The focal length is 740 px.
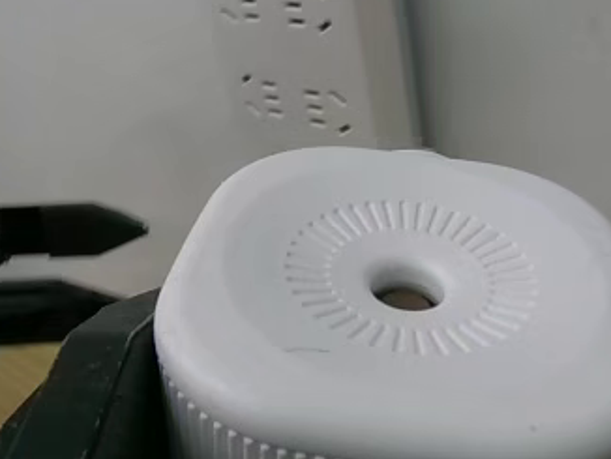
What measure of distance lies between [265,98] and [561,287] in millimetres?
233

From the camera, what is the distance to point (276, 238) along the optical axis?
0.09 metres

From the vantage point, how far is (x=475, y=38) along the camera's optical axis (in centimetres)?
25.9

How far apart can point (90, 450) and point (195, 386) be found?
1.1cm

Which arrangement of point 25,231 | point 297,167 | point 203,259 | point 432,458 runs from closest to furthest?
point 432,458 < point 203,259 < point 297,167 < point 25,231

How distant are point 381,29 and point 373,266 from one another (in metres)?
0.17

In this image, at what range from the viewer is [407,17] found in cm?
26.9

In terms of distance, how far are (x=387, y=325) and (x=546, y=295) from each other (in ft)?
0.06

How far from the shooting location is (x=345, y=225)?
9.7cm

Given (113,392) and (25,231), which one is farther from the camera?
(25,231)

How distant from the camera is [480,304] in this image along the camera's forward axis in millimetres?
83

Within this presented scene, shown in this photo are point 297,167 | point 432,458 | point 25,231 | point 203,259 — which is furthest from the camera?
point 25,231

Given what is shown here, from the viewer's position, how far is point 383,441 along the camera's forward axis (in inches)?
2.55

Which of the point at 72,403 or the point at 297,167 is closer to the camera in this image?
the point at 72,403

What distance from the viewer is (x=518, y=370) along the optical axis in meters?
0.07

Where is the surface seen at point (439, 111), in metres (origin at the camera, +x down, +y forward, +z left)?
(-0.045, 0.283, -0.052)

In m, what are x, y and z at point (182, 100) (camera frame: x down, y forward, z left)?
(-0.068, 0.393, 0.065)

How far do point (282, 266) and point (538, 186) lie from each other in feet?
0.14

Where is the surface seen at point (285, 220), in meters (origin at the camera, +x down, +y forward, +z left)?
(-0.001, 0.095, 0.002)

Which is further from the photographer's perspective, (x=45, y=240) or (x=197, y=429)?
(x=45, y=240)

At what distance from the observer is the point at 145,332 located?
0.270ft

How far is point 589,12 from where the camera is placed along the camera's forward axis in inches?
8.87
